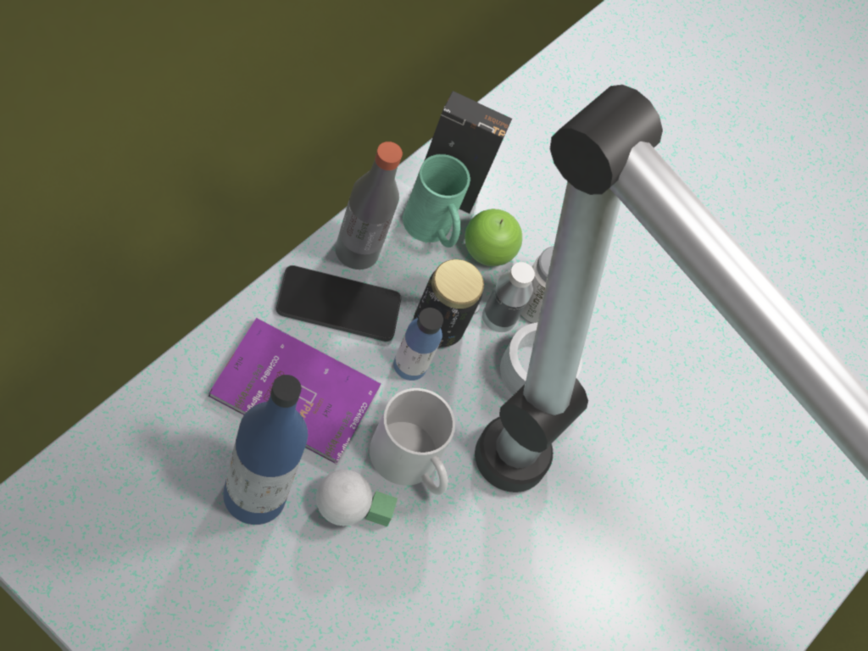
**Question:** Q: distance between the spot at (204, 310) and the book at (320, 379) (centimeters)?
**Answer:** 109 centimetres.

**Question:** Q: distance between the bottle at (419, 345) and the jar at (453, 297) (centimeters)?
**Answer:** 7 centimetres.

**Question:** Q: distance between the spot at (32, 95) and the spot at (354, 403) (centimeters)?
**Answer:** 151 centimetres.

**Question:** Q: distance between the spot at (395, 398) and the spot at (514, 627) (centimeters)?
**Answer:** 31 centimetres.

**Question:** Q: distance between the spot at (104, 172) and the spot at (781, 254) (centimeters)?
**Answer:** 147 centimetres.

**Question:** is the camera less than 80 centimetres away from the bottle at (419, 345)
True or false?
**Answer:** False.

